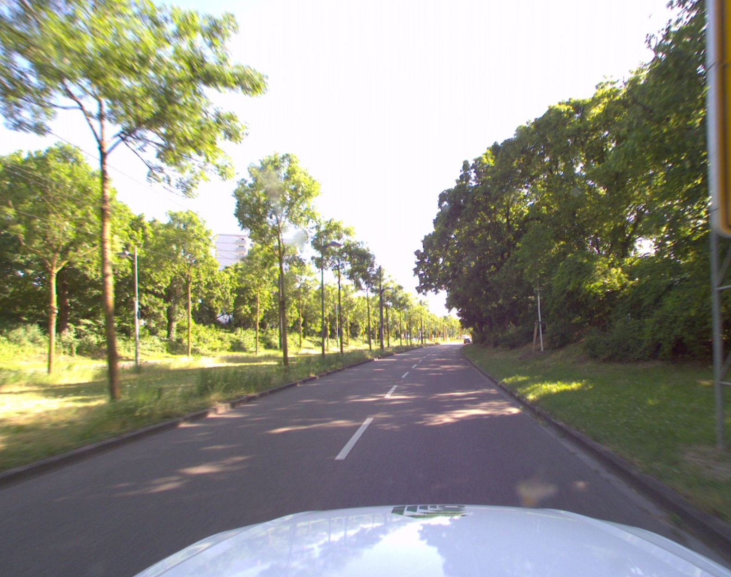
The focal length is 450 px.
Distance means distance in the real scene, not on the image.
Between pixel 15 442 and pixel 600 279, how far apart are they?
15.7 metres

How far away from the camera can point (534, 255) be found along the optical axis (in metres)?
18.7

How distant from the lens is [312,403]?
1074cm

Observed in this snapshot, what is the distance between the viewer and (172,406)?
866 cm

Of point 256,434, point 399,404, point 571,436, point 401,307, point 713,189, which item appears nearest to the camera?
point 713,189

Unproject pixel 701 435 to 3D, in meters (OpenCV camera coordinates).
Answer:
(3.94, 1.69, 4.66)

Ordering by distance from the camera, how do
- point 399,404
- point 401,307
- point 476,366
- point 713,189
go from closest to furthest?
point 713,189 < point 399,404 < point 476,366 < point 401,307

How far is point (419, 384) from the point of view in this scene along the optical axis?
1472 cm

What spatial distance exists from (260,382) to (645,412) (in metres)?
10.1

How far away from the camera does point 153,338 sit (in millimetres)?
44837

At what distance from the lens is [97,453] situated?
20.8 feet

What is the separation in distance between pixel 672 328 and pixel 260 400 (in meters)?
11.4

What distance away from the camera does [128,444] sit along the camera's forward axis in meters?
6.96

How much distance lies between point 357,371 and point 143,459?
15234mm

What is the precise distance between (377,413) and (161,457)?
409 centimetres

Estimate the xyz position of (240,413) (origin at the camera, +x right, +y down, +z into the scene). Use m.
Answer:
(-2.57, 2.63, 9.63)

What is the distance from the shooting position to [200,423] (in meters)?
8.64

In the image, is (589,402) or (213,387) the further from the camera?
(213,387)

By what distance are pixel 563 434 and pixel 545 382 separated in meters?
4.62

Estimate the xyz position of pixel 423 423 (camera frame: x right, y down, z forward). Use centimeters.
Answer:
(107, 241, 786)

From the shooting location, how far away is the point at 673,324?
37.4 ft

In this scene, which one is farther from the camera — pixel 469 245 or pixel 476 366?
pixel 469 245

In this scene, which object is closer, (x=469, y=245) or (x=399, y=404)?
(x=399, y=404)
